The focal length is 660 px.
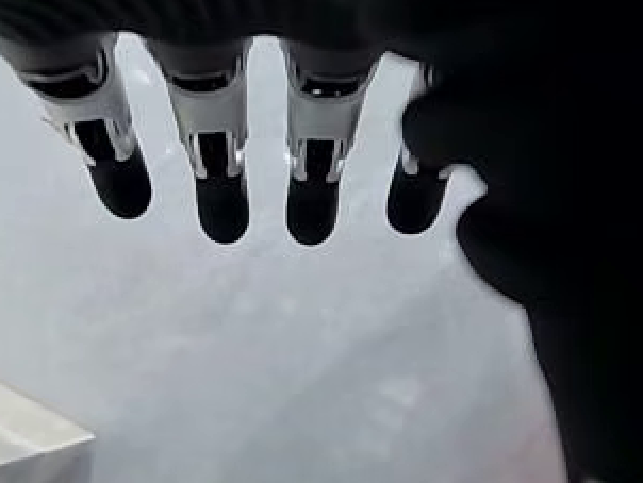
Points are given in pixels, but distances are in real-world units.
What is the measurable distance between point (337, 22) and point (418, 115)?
2.7 cm

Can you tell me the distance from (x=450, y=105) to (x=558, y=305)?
0.066 ft

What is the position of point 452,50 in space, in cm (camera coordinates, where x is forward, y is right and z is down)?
(5.9, 1.1, -1.6)

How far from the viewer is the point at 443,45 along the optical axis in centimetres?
6.0

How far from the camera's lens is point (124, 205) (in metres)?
0.170

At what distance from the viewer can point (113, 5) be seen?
8.4 centimetres

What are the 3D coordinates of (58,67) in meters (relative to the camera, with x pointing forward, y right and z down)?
(0.107, -0.041, -0.027)

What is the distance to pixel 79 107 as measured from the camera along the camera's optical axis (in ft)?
0.426

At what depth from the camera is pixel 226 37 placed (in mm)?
92

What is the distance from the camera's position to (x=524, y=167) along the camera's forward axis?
0.058 m

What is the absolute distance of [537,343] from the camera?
6.5 cm

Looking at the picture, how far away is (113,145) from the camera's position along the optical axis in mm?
147

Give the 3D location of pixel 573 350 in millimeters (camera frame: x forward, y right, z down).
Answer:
(60, 22, 10)

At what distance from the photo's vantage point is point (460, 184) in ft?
1.120
